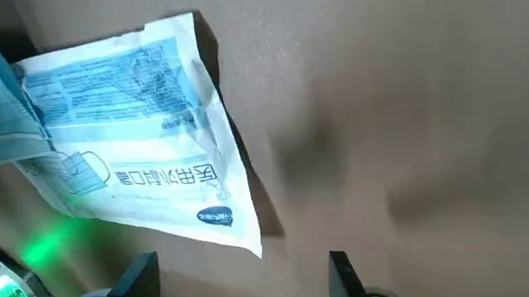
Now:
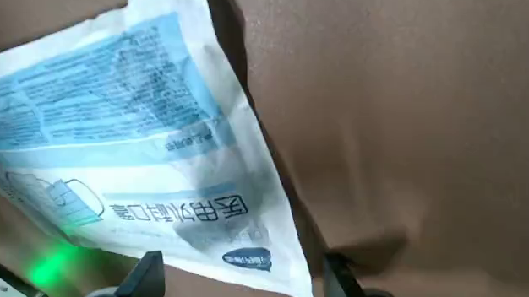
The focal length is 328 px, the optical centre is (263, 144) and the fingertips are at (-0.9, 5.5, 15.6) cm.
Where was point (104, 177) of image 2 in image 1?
[113, 149]
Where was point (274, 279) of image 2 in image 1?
[234, 233]
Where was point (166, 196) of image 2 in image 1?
[158, 164]
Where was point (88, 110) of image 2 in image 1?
[108, 97]
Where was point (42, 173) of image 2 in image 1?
[63, 147]
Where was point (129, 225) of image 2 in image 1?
[127, 190]
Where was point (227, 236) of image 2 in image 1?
[201, 197]
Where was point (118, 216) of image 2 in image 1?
[120, 182]
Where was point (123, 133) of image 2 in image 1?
[132, 115]
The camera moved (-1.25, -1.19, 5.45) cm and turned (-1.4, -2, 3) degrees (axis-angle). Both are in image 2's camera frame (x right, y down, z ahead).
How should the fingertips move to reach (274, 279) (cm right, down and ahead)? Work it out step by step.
In image 1: (234, 233)
Lens distortion: small
Corrected for the turn = (234, 233) rotated by (1.4, 2, -3) degrees = (250, 225)
Shift in y = 225 − 279 = -54 px
Pixels from centre = 225 − 144 = 81 px
Depth = (focal length × move down − pixels from centre × move ahead) ÷ shift = (328 × (-1.19) − 81 × 5.45) ÷ (-54) = (-390.32 − 441.45) ÷ (-54) = -831.77 ÷ (-54) = 15.4 cm
Right of the camera = (x − centre x) × depth ÷ focal length = (274 − 263) × 15.4 ÷ 328 = 0.5 cm
Down from the camera = (y − centre y) × depth ÷ focal length = (279 − 144) × 15.4 ÷ 328 = 6.3 cm
From the fingertips = (right, down, depth) − fingertips = (0.5, 6.3, 15.4) − (-0.9, 5.5, 15.6) = (1.4, 0.8, -0.2) cm
If I closed now, would that point be between the fingertips? yes
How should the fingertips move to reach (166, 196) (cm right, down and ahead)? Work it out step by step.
In image 1: (158, 164)
Lens distortion: small
Corrected for the turn = (158, 164) rotated by (1.4, 2, -3) degrees = (172, 161)
Shift in y = 161 − 196 = -35 px
Pixels from centre = 161 − 144 = 17 px
Depth = (focal length × move down − pixels from centre × move ahead) ÷ shift = (328 × (-1.19) − 17 × 5.45) ÷ (-35) = (-390.32 − 92.65) ÷ (-35) = -482.97 ÷ (-35) = 13.8 cm
Right of the camera = (x − centre x) × depth ÷ focal length = (166 − 263) × 13.8 ÷ 328 = -4.1 cm
Down from the camera = (y − centre y) × depth ÷ focal length = (196 − 144) × 13.8 ÷ 328 = 2.2 cm
From the fingertips = (right, down, depth) − fingertips = (-4.1, 2.2, 13.8) − (-0.9, 5.5, 15.6) = (-3.2, -3.3, -1.8) cm
If I closed now, would that point be between the fingertips? no
